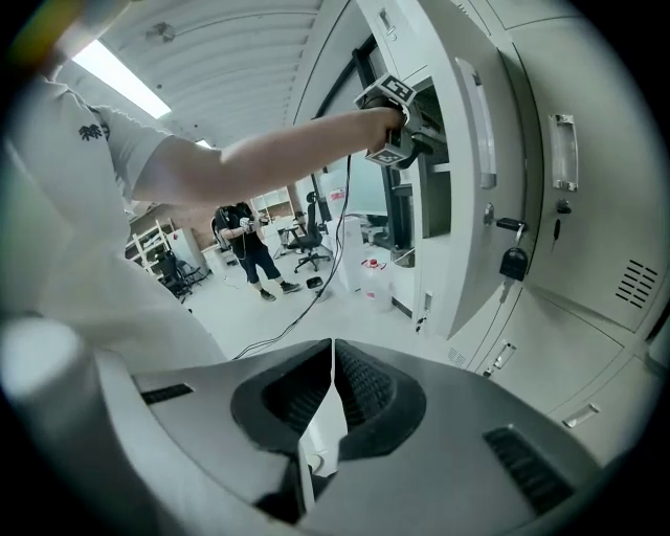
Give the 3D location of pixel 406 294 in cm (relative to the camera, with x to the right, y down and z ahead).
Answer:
(61.3, 25.5, 129.0)

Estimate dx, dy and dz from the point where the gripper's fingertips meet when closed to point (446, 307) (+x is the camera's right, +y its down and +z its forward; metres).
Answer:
(0.124, -0.009, 0.038)

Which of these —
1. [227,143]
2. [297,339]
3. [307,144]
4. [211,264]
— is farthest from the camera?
[211,264]

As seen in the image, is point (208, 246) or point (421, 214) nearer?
point (421, 214)

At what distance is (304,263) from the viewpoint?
283.2cm

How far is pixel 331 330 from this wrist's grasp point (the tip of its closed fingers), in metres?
1.441

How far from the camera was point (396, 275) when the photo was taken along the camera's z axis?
138.1 cm

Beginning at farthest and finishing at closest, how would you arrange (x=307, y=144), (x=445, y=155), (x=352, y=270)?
(x=352, y=270) > (x=445, y=155) > (x=307, y=144)

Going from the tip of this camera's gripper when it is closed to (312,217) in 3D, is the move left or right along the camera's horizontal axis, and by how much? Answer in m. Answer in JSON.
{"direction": "left", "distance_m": 0.361}

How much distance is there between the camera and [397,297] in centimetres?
144.4

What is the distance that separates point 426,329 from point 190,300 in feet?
13.215

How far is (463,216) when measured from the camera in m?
0.100

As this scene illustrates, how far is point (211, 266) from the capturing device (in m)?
3.685

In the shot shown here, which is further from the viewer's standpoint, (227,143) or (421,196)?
(227,143)

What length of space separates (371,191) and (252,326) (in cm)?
215.9

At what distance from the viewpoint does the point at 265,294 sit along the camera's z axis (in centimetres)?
210.6

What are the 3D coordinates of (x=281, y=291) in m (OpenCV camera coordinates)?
(-0.810, 0.388, 2.248)

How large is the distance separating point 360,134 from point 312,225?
233.4cm

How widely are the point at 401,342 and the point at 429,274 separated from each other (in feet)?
3.047

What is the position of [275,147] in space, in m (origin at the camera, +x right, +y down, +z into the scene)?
(-0.082, -0.161, 0.178)

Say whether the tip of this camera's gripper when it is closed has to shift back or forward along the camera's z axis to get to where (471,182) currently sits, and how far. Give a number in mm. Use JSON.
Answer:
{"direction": "back", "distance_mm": 23}

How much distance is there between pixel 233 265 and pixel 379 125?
4829 mm

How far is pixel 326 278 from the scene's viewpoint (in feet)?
7.578

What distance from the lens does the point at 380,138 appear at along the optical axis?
206mm

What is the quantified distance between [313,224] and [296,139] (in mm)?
2339

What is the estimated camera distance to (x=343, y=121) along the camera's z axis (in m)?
0.185

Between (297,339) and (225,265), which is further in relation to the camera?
(225,265)
